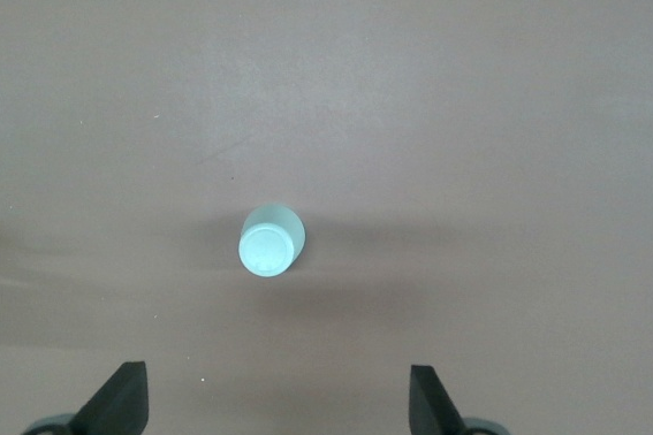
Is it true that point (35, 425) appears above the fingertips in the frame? no
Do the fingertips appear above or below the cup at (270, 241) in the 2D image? below
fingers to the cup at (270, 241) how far 28.6 cm
